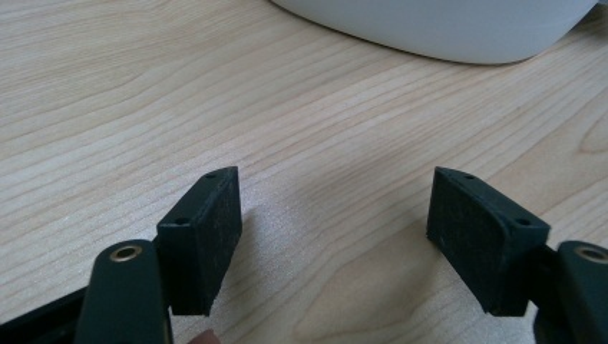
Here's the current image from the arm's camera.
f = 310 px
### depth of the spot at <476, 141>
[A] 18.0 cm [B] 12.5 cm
B

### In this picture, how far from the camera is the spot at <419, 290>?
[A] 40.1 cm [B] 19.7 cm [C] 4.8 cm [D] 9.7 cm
D

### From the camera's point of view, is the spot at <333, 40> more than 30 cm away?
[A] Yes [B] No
B

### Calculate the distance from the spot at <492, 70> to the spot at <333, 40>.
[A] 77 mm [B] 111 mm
A

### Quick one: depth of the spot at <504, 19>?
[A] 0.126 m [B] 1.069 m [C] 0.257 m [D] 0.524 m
A

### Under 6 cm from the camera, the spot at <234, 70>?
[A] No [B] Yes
A

